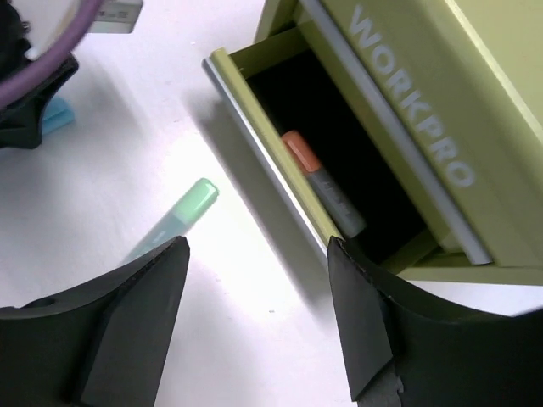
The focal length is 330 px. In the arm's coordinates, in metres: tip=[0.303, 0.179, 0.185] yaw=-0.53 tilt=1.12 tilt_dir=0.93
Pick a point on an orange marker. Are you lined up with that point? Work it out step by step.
Orange marker: at (351, 224)
Where the gripper would land if lowered straight down: (223, 265)
Offset right in the picture ≈ 0.117 m
Offset up in the picture ≈ 0.038 m
Picture right, in the arm's axes = (cos(yaw), sin(yaw)) = (cos(-0.53), sin(-0.53)) = (0.863, -0.506)
Picture up, in the arm's axes = (-sin(yaw), cos(yaw)) = (0.506, 0.863)
Move = offset right × picture right + offset up × picture up = 0.117 × (0.863, -0.506) + 0.038 × (0.506, 0.863) = (0.120, -0.026) m
Target = tip + move = (0.303, 0.179) + (0.120, -0.026) = (0.423, 0.153) m
Distance to move = √(0.120² + (-0.026)²) = 0.123 m
Lined up (within 0.02 m)? 0.123 ≥ 0.02, so no
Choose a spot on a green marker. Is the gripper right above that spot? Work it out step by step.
Green marker: at (202, 194)
Where the gripper would land if lowered straight down: (223, 265)
Offset right in the picture ≈ -0.023 m
Offset up in the picture ≈ 0.062 m
Picture right, in the arm's axes = (cos(yaw), sin(yaw)) = (cos(-0.53), sin(-0.53)) = (0.863, -0.506)
Picture up, in the arm's axes = (-sin(yaw), cos(yaw)) = (0.506, 0.863)
Move = offset right × picture right + offset up × picture up = -0.023 × (0.863, -0.506) + 0.062 × (0.506, 0.863) = (0.012, 0.065) m
Target = tip + move = (0.303, 0.179) + (0.012, 0.065) = (0.315, 0.244) m
Distance to move = √(0.012² + 0.065²) = 0.066 m
Lined up (within 0.02 m)? 0.066 ≥ 0.02, so no
